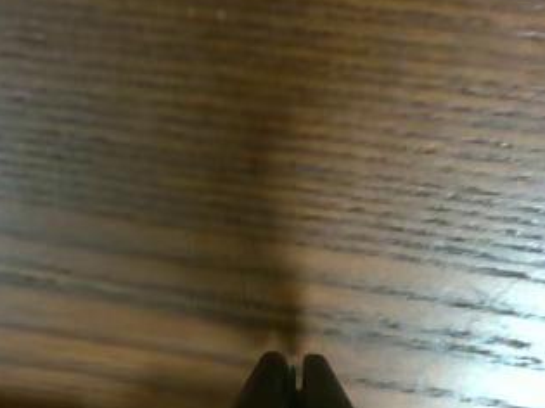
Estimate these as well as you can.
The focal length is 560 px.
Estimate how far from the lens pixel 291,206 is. 0.094 m
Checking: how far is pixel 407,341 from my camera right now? 0.102 m
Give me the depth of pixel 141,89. 0.089 m
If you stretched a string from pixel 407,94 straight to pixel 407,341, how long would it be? 0.045 m
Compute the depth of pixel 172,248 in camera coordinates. 0.100 m
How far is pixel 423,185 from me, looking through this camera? 0.090 m
